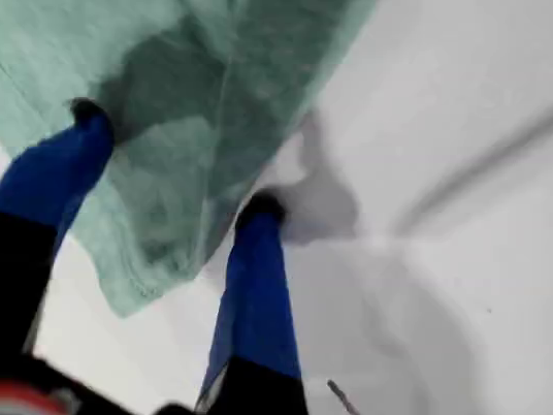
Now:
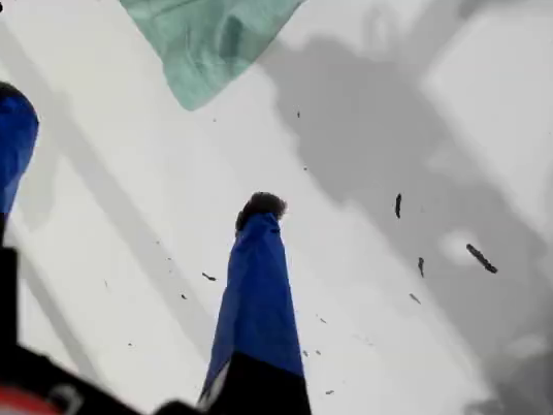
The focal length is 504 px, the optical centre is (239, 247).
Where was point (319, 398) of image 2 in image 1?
out of view
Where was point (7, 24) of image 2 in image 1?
out of view
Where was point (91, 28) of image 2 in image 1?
out of view
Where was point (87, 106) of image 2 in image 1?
out of view
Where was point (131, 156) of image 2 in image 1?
out of view
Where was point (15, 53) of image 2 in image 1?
out of view
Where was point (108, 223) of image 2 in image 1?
out of view
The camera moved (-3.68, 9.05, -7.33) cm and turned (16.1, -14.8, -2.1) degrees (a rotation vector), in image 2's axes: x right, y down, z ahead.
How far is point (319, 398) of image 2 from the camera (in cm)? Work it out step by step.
Match in image 1: out of view, so can't triangulate
Estimated depth ≈ 29.7 cm
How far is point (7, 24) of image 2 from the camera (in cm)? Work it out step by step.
Match in image 1: out of view, so can't triangulate
Estimated depth ≈ 36.6 cm
